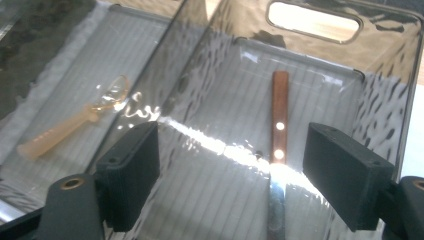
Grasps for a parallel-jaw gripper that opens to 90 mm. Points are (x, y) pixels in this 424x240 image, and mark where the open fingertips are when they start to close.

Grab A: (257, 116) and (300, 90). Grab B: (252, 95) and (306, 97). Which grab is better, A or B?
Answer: B

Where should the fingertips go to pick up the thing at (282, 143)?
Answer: [[258, 128], [297, 131]]

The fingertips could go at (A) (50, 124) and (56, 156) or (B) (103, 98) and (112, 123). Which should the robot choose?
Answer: A

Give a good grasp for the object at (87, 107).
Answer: [[59, 120], [67, 146]]

